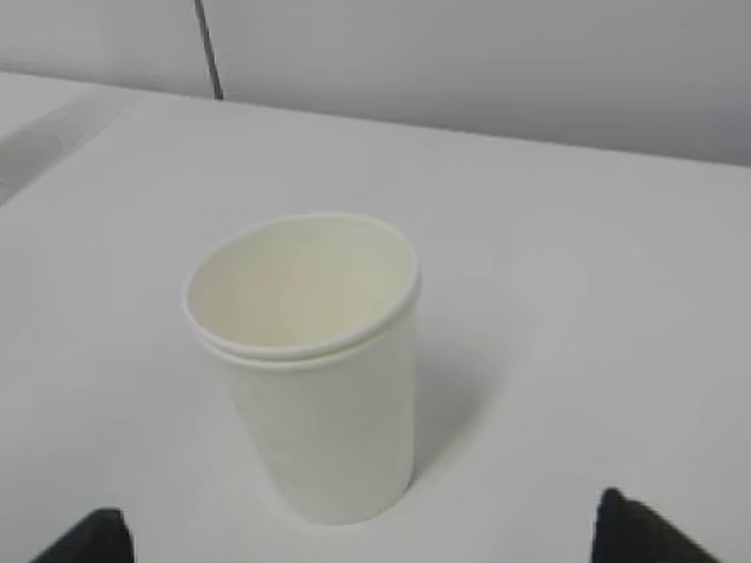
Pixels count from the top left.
Before I go further, how long is the paper cup @ 302,304? No need to be exact.
Answer: 10 centimeters
How wide is the paper cup @ 302,304, for grasping purposes? No need to be exact.
Answer: 6 centimeters
distance from camera to the paper cup @ 302,304? No need to be exact.
Answer: 30 centimeters
